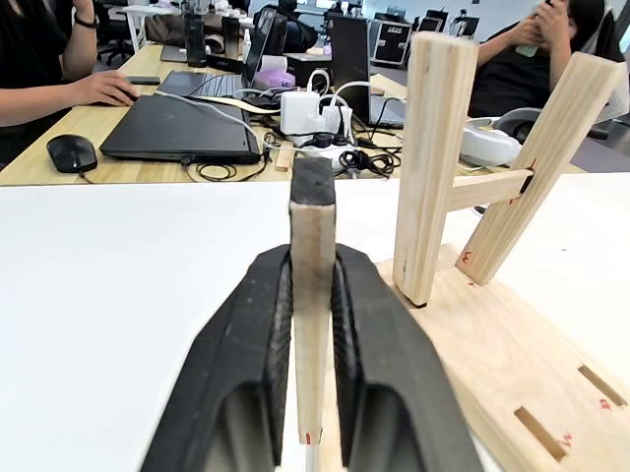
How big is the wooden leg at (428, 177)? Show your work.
Real size ≈ 20.4 cm
Opposite edges: (413, 301), (446, 35)
Size in pixels = sqrt((446 - 413)^2 + (301 - 35)^2) = 268 px
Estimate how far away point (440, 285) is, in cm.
31.3
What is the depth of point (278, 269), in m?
0.079
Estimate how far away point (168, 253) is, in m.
0.353
